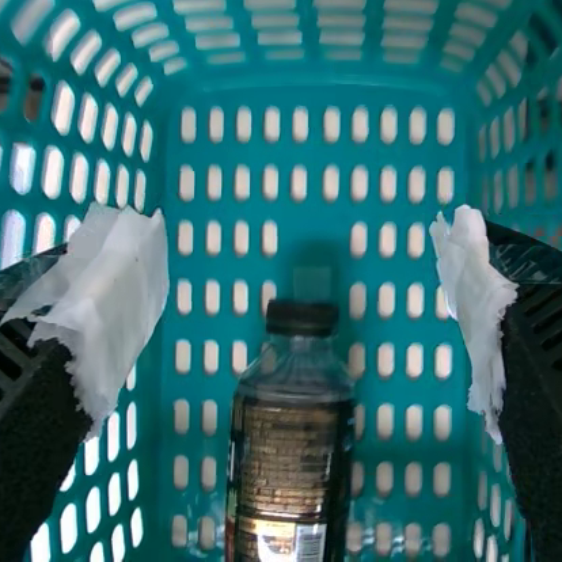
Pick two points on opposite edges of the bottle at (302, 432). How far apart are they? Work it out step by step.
Actual span ≈ 6.2 cm
Opposite edges: (231, 428), (351, 436)
Span in the image = sqrt((351 - 231)^2 + (436 - 428)^2) = 120 px
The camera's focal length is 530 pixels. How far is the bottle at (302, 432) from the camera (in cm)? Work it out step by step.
Depth = focal length * actual span / span in the image = 530 * 6.2 / 120 = 27.4 cm
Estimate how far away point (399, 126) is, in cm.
33.3
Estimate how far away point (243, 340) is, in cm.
33.4
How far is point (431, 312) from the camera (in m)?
0.329
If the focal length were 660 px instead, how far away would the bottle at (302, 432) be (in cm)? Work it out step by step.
Depth = focal length * actual span / span in the image = 660 * 6.2 / 120 = 34.1 cm
